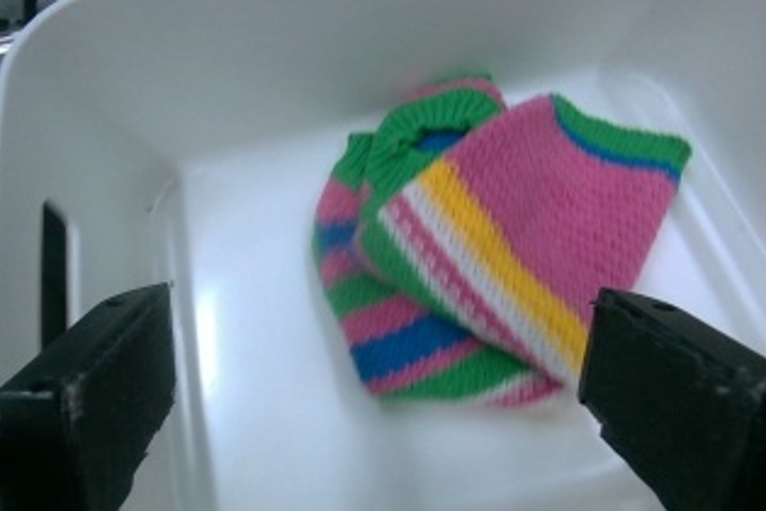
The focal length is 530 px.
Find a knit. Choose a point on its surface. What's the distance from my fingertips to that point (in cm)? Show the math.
Where the fingertips would meet: pixel (366, 322), depth ~ 11.2 cm
Knit: pixel (499, 237), depth ~ 18.2 cm
Ahead = object depth - fingertip depth = 18.2 - 11.2 = 7.0 cm
Right of the fingertips ~ 5.1 cm
Down from the fingertips ~ -2.5 cm
Distance = sqrt(ahead**2 + right**2 + down**2) = sqrt(7.0**2 + 5.1**2 + (-2.5)**2) = 9.0 cm
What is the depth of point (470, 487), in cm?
19.3
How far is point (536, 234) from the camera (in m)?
0.19
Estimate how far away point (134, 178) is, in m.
0.24
